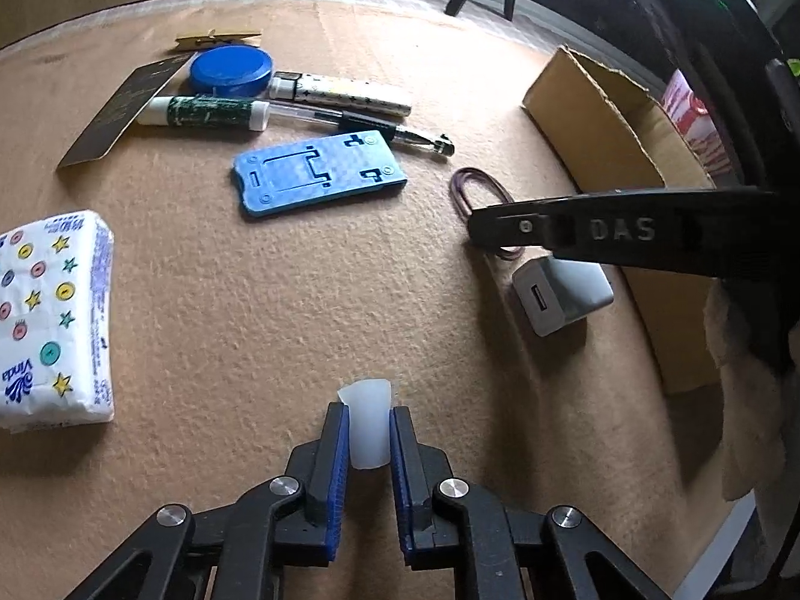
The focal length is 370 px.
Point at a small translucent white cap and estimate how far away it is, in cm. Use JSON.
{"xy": [366, 424], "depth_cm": 12.4}
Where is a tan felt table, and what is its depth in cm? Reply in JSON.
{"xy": [222, 329], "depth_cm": 13.1}
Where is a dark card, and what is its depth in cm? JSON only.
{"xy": [126, 111], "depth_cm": 13.7}
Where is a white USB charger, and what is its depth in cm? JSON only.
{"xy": [558, 293], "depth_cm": 15.2}
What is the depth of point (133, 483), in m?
0.102
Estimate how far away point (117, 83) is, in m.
0.159
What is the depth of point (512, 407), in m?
0.151
